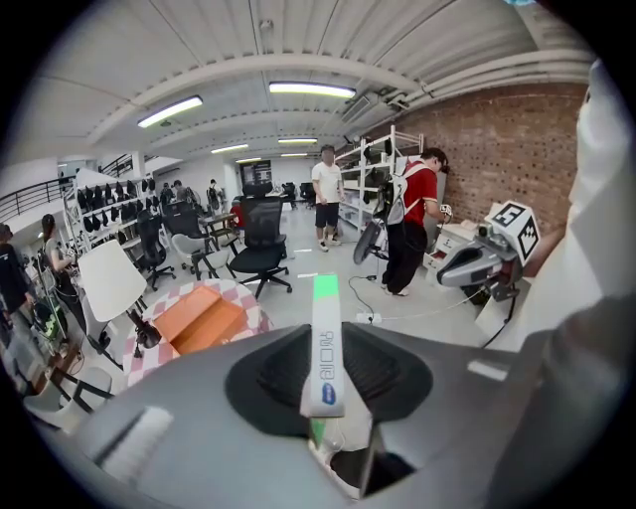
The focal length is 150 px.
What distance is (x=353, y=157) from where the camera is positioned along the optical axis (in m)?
3.326

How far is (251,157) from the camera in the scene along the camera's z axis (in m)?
4.727

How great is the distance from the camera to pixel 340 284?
1.718 metres

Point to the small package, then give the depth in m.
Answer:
[324, 339], 0.107 m

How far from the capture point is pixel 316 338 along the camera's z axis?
0.353 feet

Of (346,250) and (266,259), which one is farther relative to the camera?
(346,250)

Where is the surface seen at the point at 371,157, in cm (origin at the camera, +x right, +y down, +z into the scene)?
(97.0, -181.0, 248.5)

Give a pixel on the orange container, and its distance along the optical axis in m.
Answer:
[199,316], 0.385 m

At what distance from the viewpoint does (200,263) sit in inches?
54.66

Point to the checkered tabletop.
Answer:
(142,360)

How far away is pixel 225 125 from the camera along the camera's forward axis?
2588 millimetres

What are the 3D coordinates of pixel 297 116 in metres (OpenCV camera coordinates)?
(-0.531, -3.231, 2.808)

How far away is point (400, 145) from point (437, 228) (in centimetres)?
154.9

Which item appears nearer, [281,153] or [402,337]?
[402,337]

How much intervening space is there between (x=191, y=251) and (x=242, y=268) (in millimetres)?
702

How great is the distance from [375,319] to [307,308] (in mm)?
637

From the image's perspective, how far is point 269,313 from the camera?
1349 millimetres

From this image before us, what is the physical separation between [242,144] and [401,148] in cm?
436.7

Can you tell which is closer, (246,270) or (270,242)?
(246,270)

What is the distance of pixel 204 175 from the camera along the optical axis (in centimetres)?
449.5
